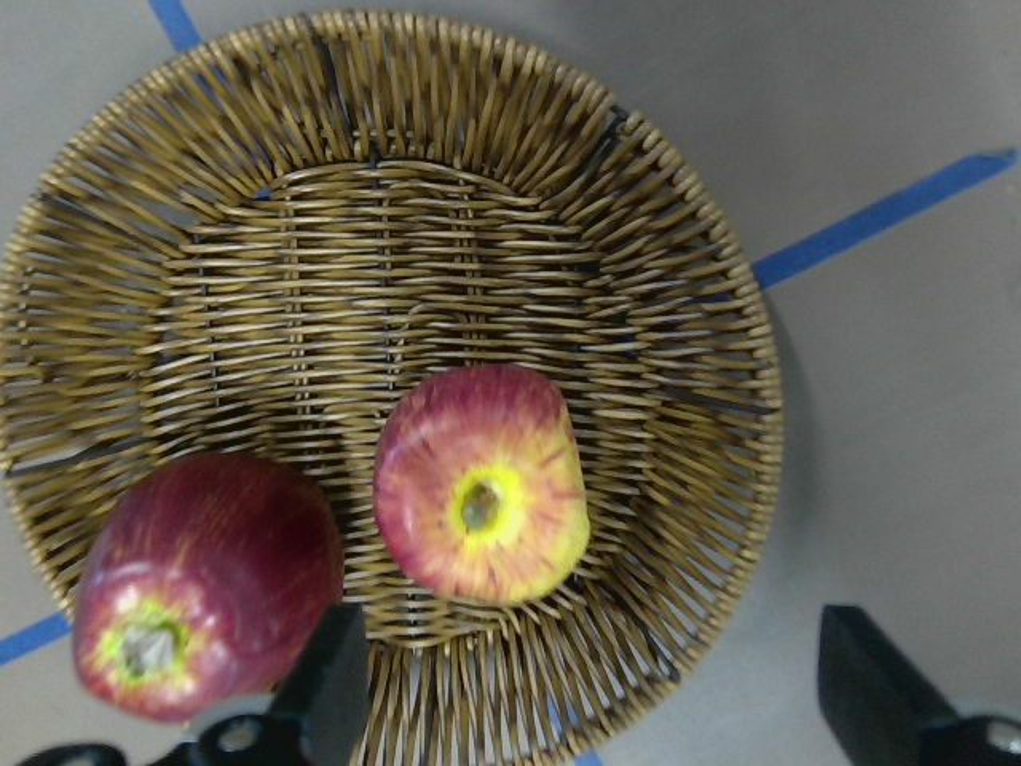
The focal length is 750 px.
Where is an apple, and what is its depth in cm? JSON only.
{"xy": [476, 482], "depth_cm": 21.8}
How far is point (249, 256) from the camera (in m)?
0.265
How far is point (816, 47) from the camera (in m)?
0.250
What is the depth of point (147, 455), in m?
0.274
